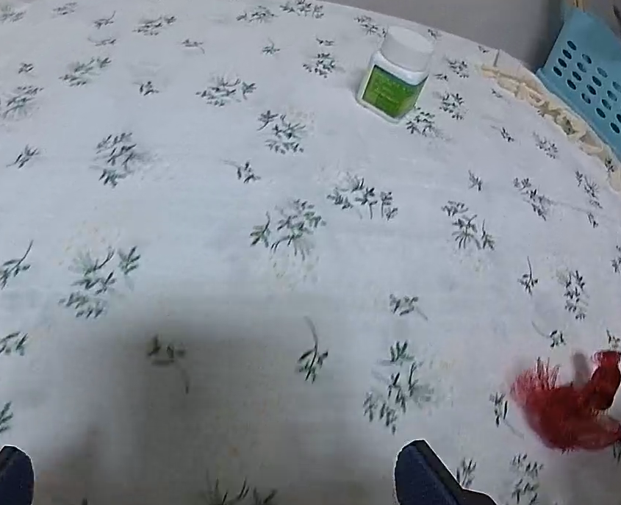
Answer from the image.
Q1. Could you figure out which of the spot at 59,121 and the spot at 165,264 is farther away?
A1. the spot at 59,121

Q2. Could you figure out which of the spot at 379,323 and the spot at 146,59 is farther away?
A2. the spot at 146,59

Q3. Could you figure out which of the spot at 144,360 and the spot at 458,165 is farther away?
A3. the spot at 458,165

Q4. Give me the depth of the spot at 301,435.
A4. 18.7 centimeters

